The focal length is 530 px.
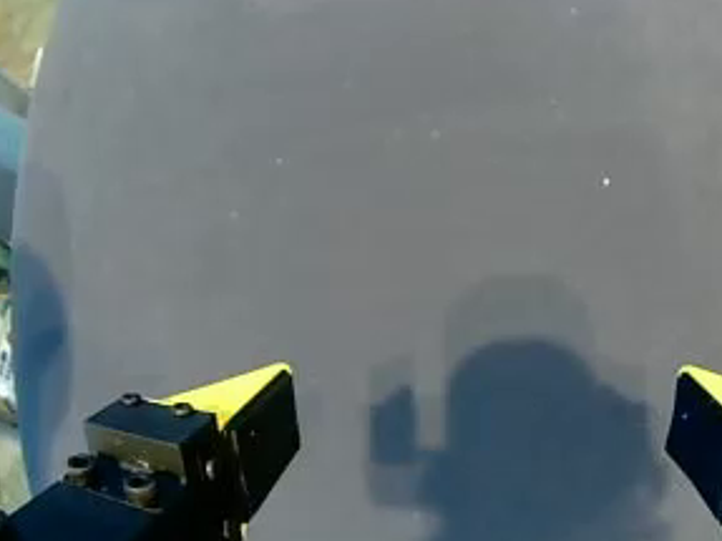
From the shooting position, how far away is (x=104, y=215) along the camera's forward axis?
0.313 meters

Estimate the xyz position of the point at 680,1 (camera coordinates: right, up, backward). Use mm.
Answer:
(169, 145, -221)

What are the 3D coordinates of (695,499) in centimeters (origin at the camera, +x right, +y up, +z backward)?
(14.8, -11.8, -19.9)

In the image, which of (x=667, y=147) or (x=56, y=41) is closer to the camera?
(x=667, y=147)

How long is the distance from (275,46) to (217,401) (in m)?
0.245

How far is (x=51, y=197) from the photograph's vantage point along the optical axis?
0.331m

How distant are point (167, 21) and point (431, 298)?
25.6 cm

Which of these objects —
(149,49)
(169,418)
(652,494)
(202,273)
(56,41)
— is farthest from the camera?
(56,41)

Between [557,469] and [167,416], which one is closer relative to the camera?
[167,416]

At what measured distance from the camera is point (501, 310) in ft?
0.775

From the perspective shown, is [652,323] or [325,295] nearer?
[652,323]

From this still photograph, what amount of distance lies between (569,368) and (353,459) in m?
0.112

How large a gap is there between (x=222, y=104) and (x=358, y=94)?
0.085 metres

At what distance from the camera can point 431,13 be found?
263 mm

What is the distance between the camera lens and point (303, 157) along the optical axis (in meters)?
0.274

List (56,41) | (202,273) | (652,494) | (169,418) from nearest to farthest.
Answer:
(169,418) → (652,494) → (202,273) → (56,41)

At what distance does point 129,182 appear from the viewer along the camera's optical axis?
0.309 metres

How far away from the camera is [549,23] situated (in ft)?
0.796

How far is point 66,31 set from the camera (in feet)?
1.166

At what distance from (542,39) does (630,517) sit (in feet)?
0.806

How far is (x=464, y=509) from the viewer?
0.761 feet

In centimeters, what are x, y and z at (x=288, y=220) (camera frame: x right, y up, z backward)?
(-3.8, 2.5, -27.3)

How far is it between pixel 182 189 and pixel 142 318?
0.078 meters
